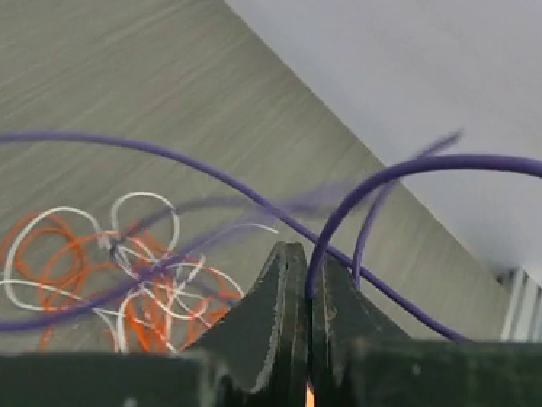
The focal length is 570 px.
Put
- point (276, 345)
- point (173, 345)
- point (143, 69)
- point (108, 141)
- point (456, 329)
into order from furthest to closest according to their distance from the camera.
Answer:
point (456, 329) > point (143, 69) > point (108, 141) > point (173, 345) > point (276, 345)

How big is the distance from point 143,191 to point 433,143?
1.292 feet

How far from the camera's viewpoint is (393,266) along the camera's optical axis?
64.4cm

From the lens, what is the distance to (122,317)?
0.453m

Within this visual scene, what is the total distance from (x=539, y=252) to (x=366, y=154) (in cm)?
27.8

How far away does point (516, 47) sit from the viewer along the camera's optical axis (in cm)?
61.5

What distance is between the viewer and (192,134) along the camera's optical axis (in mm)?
578

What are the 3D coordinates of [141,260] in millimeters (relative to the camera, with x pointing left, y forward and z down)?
(106, 485, 47)

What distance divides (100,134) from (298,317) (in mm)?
458

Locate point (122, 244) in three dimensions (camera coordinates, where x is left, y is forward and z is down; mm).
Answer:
(121, 483, 34)

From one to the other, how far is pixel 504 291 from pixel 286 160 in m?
0.352

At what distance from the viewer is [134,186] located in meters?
0.514

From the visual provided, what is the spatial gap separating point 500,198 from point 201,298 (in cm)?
43.9

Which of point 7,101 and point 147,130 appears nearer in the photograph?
point 7,101

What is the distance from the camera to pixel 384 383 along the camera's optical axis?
33 millimetres

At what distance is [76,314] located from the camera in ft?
1.431

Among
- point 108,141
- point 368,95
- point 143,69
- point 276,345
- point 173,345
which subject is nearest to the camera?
point 276,345

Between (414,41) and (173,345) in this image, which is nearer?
(173,345)

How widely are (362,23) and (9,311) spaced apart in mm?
497

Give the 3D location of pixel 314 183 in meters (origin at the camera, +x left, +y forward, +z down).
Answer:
(-0.050, 0.639, -0.022)

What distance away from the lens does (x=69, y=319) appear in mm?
433

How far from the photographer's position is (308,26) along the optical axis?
0.722 m
